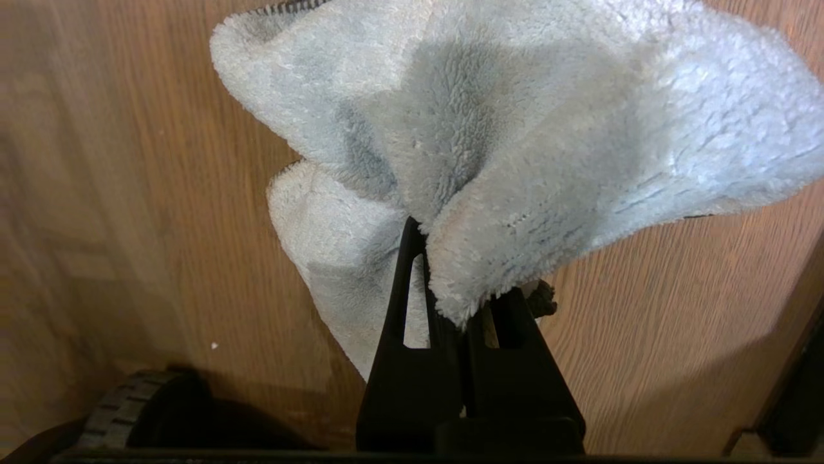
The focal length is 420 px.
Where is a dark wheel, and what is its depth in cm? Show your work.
Pixel: (152, 413)
Edge pixels: (94, 409), (210, 409)
Apparent size = 210 - 94 = 116 px
Physical size ≈ 12.3 cm
Depth = focal length · physical size / apparent size = 420 · 12.3 / 116 = 44.5 cm
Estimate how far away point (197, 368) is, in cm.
50.6
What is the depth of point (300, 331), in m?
0.457
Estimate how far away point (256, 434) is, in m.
0.533
